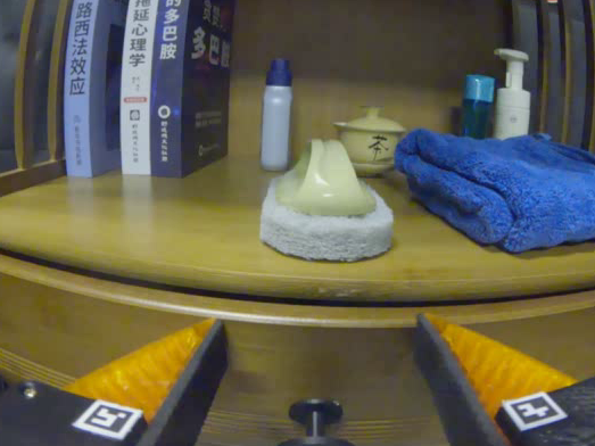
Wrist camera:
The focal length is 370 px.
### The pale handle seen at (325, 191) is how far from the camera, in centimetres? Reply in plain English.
From where the picture was taken, the pale handle seen at (325, 191) is about 18.6 centimetres away.

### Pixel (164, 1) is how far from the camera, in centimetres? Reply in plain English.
From where the picture was taken, pixel (164, 1) is about 27.7 centimetres away.

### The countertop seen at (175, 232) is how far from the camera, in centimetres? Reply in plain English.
From where the picture was taken, the countertop seen at (175, 232) is about 21.0 centimetres away.

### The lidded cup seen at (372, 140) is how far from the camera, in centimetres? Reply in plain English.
From where the picture was taken, the lidded cup seen at (372, 140) is about 35.9 centimetres away.

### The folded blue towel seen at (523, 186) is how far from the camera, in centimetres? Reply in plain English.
From where the picture was taken, the folded blue towel seen at (523, 186) is about 17.9 centimetres away.

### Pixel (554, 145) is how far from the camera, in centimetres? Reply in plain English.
From where the picture was taken, pixel (554, 145) is about 27.8 centimetres away.

